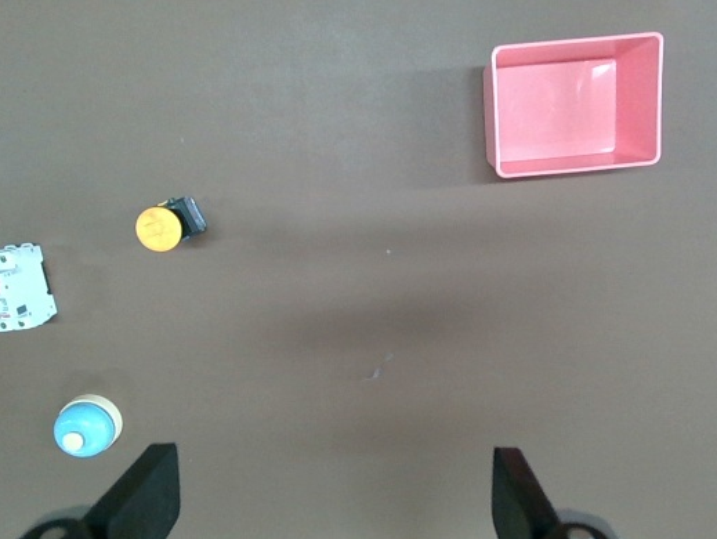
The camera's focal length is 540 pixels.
What's the camera depth reading for the yellow button at 163,227? Answer: 46 centimetres
What's the camera depth reading for the pink bin at 575,105? Answer: 51 centimetres
What's the camera depth reading for the spot at pixel 475,311? Answer: 56 centimetres
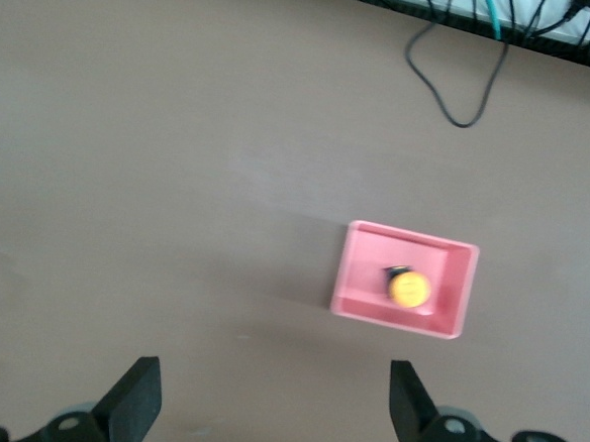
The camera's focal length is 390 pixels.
What's the camera depth reading for the button at 408,289? Answer: 42 centimetres
What's the camera depth reading for the box at 359,293? Answer: 50 centimetres
What's the camera depth reading for the spot at pixel 256,45? Answer: 50 centimetres
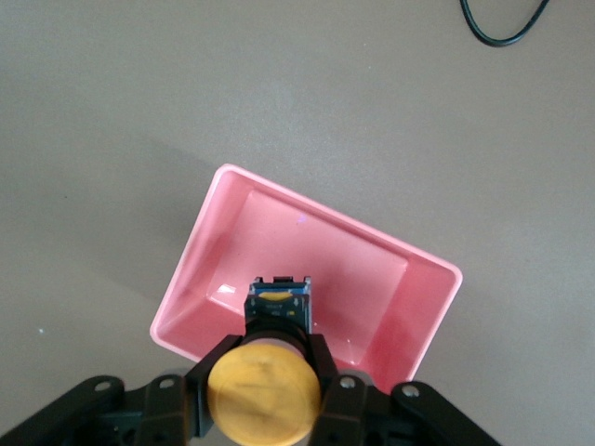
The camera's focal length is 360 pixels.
What's the camera depth reading for the yellow button at 264,392? Answer: 11 centimetres
What's the camera depth reading for the spot at pixel 469,154? Answer: 25 centimetres
What's the camera depth reading for the spot at pixel 581,268? Answer: 26 centimetres
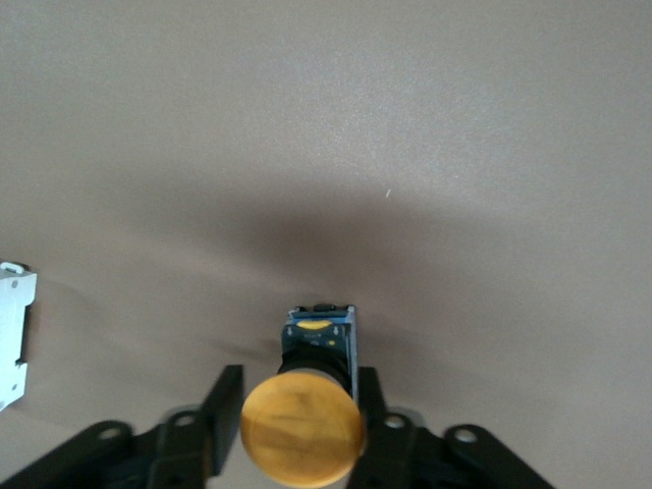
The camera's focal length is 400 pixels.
What's the camera depth reading for the orange-yellow cap at 304,429? Answer: 11 centimetres
What's the camera depth reading for the spot at pixel 31,97? Answer: 19 centimetres
What's the camera depth reading for the spot at pixel 558,441? Answer: 19 centimetres
